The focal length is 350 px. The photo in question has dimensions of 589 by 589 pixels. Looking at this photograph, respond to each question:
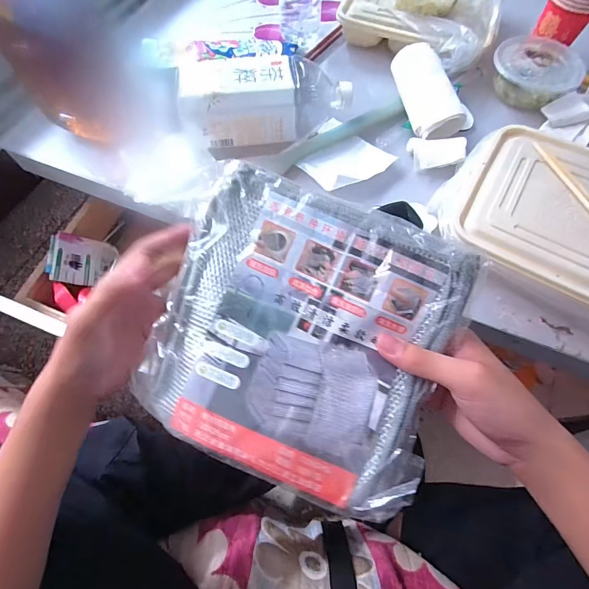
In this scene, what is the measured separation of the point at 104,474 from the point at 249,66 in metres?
0.464

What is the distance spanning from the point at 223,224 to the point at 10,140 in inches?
15.24

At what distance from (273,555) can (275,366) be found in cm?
29.1

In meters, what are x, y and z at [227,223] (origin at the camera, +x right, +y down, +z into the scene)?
(-0.049, -0.052, 0.253)

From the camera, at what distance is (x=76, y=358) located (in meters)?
0.248

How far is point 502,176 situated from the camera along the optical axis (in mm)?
377

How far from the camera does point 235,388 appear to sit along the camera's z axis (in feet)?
0.803

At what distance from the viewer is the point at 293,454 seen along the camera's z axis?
24.4 cm

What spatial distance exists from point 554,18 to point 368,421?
590mm

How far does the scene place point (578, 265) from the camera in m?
0.334

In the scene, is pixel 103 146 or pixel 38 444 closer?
pixel 38 444

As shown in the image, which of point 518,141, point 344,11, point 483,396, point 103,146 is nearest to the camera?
point 483,396

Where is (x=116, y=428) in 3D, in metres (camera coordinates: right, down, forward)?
(-0.180, 0.135, 0.350)

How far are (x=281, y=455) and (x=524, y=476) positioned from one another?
16.9 cm

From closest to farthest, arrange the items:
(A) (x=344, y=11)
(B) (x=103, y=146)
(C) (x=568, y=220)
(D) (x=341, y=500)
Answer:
1. (D) (x=341, y=500)
2. (C) (x=568, y=220)
3. (B) (x=103, y=146)
4. (A) (x=344, y=11)

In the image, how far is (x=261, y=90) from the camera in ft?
1.259

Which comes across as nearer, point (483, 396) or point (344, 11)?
point (483, 396)

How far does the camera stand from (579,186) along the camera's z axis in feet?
1.185

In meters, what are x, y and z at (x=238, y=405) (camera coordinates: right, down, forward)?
(-0.039, 0.078, 0.243)

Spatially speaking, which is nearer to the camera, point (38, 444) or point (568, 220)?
point (38, 444)

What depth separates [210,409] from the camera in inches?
9.61

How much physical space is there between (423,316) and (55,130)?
0.508 metres

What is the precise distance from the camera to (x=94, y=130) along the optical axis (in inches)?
17.40
